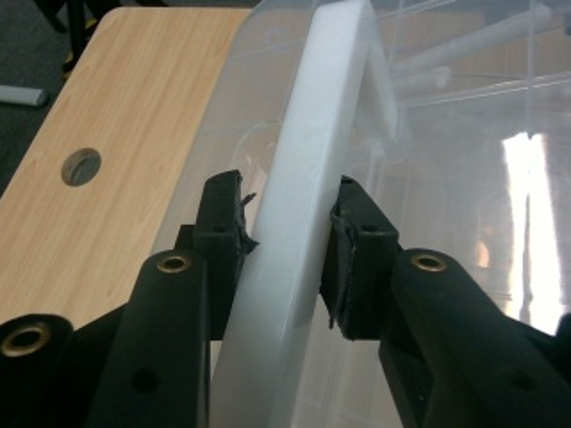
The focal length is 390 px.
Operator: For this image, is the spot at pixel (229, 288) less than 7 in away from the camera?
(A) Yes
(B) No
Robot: A
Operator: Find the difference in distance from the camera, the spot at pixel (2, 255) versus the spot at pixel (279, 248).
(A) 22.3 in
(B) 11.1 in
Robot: B
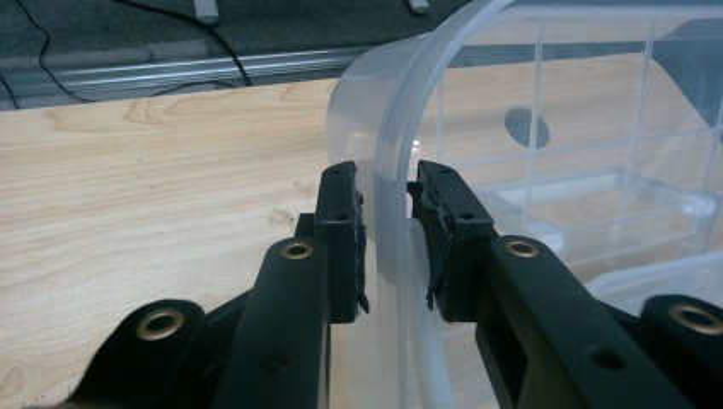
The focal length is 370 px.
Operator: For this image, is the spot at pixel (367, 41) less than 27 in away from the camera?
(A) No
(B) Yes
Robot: A
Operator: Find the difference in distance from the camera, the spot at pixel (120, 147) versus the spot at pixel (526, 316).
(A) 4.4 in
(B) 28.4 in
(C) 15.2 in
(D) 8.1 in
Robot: D
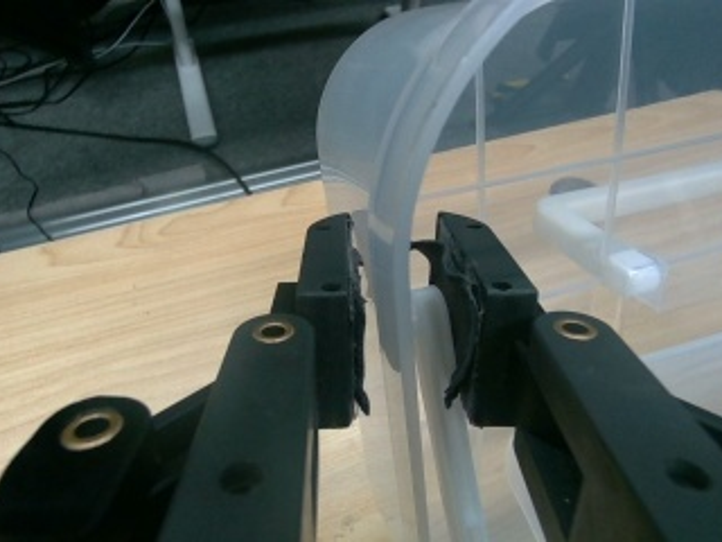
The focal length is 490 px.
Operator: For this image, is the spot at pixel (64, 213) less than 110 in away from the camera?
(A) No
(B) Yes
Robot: B
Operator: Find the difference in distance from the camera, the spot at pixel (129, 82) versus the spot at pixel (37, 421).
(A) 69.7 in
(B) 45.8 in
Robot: B
